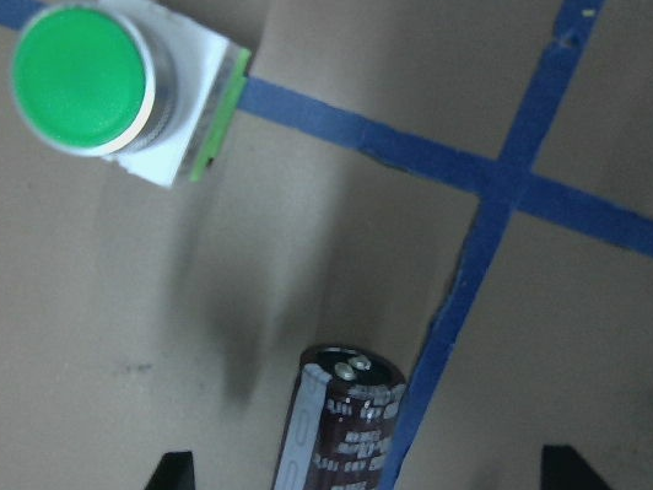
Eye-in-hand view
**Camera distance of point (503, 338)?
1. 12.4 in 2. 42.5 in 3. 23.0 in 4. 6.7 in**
4. 6.7 in

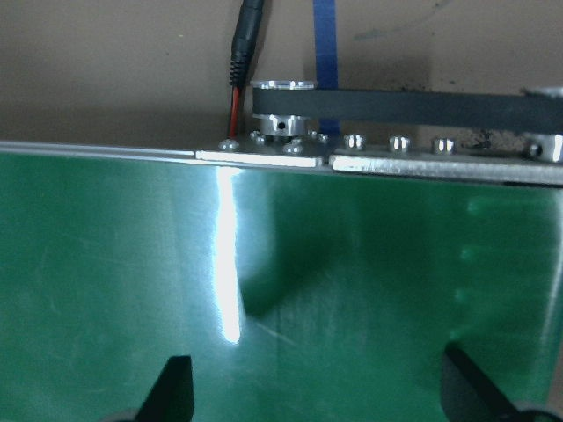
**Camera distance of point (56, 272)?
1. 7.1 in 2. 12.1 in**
1. 7.1 in

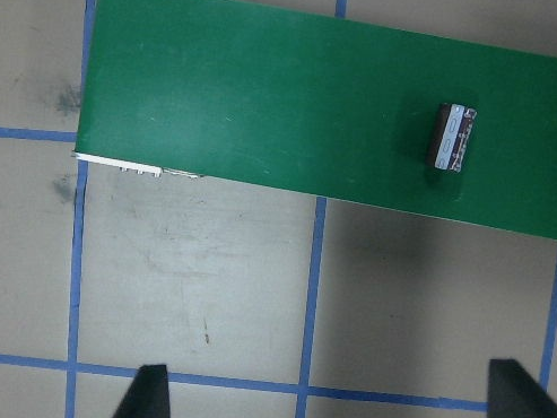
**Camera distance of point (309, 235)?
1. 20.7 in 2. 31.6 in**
1. 20.7 in

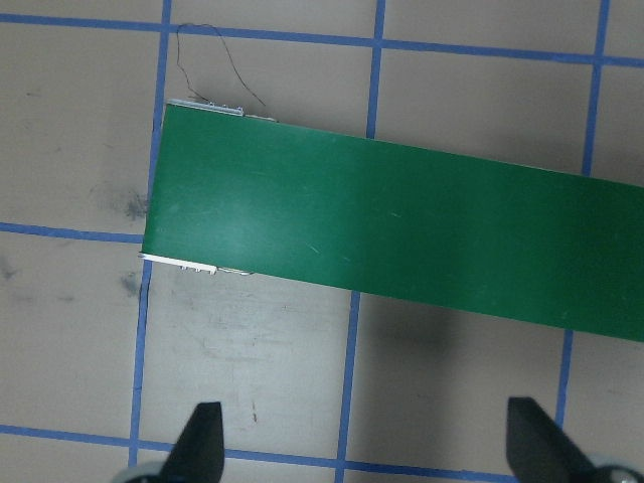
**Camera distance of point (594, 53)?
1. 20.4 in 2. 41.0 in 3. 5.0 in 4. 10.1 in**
1. 20.4 in

